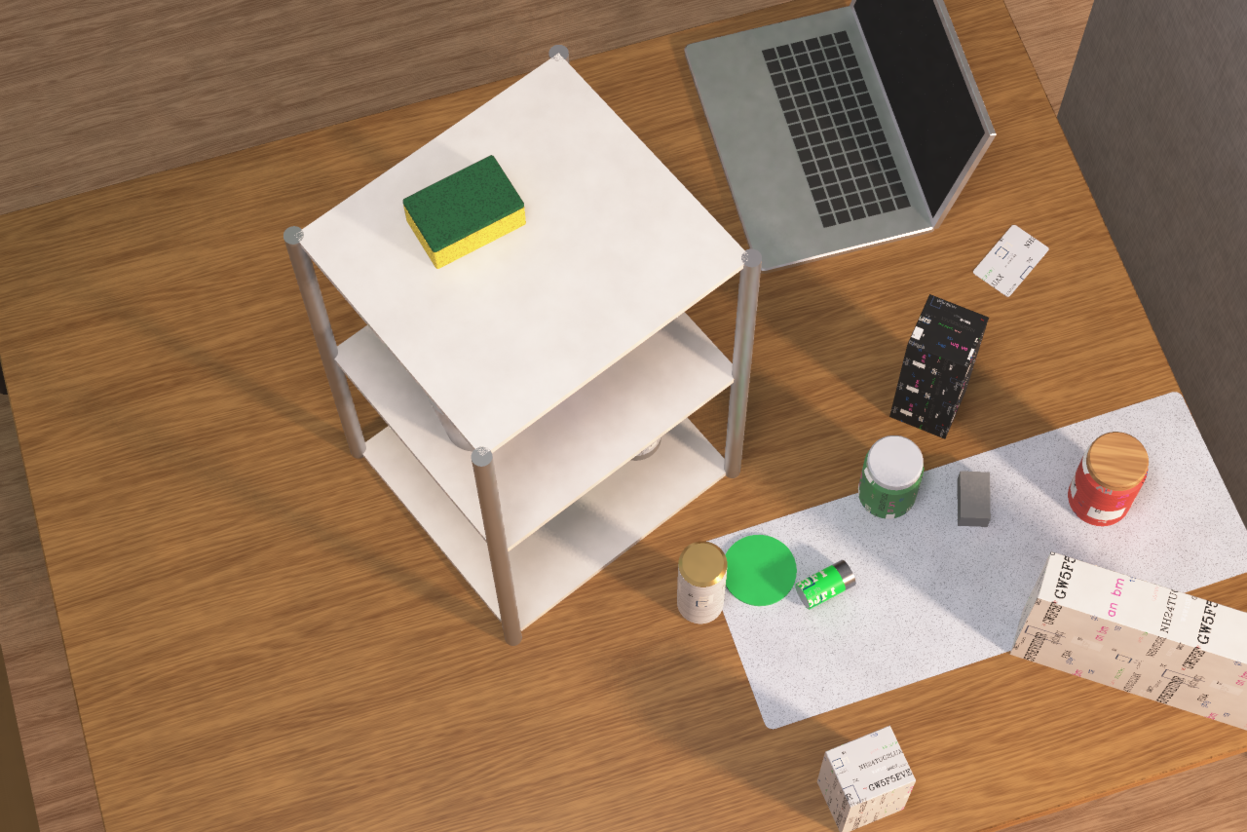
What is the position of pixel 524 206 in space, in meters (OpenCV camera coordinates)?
(-0.095, -0.202, 2.155)

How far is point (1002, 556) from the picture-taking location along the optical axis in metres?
2.571

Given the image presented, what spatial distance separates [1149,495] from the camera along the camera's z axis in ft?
8.528

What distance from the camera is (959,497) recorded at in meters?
2.584

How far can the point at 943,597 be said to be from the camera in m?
2.552

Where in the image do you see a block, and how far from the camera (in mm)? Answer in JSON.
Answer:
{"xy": [973, 499], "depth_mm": 2571}

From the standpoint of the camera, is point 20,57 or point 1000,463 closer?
point 1000,463

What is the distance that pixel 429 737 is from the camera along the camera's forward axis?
249.2 centimetres

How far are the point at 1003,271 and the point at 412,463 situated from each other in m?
0.750

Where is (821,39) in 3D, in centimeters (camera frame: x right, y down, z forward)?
(25.1, -47.6, 283.8)

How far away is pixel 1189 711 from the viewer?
2494mm

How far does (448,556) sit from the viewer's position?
256.8cm

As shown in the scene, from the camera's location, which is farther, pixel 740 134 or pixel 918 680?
pixel 740 134

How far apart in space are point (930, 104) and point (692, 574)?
0.669 meters

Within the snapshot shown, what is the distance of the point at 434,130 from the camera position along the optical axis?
2.805 meters

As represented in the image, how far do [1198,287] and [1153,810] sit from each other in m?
0.747

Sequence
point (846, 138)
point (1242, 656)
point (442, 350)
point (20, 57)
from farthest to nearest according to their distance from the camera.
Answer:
1. point (20, 57)
2. point (846, 138)
3. point (1242, 656)
4. point (442, 350)

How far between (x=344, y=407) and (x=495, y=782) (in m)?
0.447

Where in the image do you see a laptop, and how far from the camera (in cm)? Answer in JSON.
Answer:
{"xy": [842, 127], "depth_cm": 278.7}
